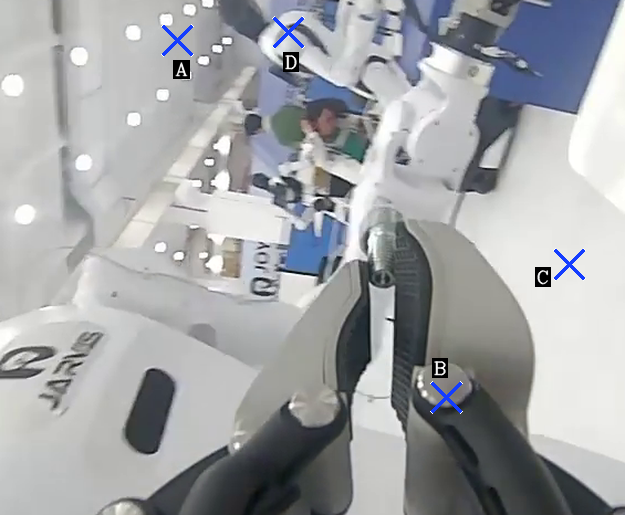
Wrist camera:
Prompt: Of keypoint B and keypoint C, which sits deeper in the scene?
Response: keypoint C

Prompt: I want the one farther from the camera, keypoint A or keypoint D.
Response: keypoint A

